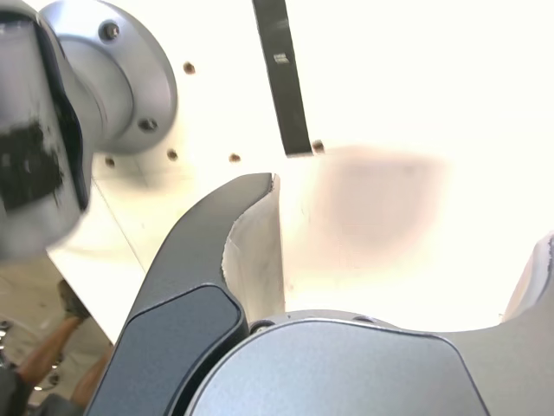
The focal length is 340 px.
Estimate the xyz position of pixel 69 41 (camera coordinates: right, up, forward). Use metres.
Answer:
(-0.120, 0.098, 0.196)

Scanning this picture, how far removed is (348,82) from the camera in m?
0.198

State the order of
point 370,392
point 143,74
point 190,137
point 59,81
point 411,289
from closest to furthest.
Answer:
point 370,392
point 59,81
point 143,74
point 190,137
point 411,289

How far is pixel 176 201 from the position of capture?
27.1 centimetres

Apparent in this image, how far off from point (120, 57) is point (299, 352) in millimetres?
207

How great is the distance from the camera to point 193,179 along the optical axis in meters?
0.255

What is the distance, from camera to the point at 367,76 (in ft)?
0.637

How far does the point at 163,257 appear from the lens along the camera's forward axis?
8.4cm

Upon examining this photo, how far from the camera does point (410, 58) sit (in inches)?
7.27

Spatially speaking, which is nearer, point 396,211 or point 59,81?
point 59,81

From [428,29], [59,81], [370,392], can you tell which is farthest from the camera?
[428,29]

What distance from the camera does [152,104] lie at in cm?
21.6

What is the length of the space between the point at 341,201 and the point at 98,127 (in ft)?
0.530

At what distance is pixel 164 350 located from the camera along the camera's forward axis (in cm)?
6.3

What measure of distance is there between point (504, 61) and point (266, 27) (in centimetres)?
12.9

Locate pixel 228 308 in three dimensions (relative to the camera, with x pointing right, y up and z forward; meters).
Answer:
(-0.009, -0.020, 0.069)

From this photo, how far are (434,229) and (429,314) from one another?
89 millimetres

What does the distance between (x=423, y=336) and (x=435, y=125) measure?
0.177 metres

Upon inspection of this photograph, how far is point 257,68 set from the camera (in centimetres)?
20.3

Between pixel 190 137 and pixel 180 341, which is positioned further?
pixel 190 137

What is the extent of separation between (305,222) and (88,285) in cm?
25.4

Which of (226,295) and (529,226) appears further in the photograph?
(529,226)

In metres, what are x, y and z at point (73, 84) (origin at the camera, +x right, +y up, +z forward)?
(-0.098, 0.060, 0.163)
